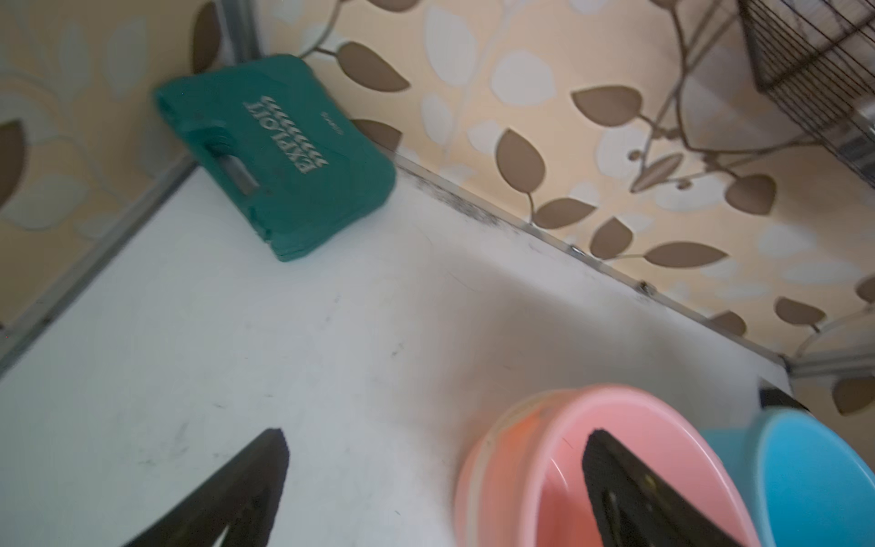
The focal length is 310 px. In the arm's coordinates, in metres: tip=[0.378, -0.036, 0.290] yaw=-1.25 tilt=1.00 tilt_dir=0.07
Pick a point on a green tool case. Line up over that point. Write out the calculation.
Green tool case: at (302, 173)
Where the gripper would land: (341, 445)
Offset right in the image ~ -0.090 m
Offset up in the image ~ 0.274 m
Image right, in the arm's axes = (cos(yaw), sin(yaw)) = (cos(-1.25), sin(-1.25)) = (0.315, -0.949)
Image up, in the arm's axes = (-sin(yaw), cos(yaw)) = (0.949, 0.315)
Move = offset right * image right + offset up * image up = -0.090 * (0.315, -0.949) + 0.274 * (0.949, 0.315) = (0.232, 0.172) m
Target = tip + move = (0.378, -0.036) + (0.232, 0.172) = (0.610, 0.136) m
Distance to move = sqrt(0.232**2 + 0.172**2) = 0.289 m
Lined up to begin with (within 0.02 m)? 0.289 >= 0.02, so no
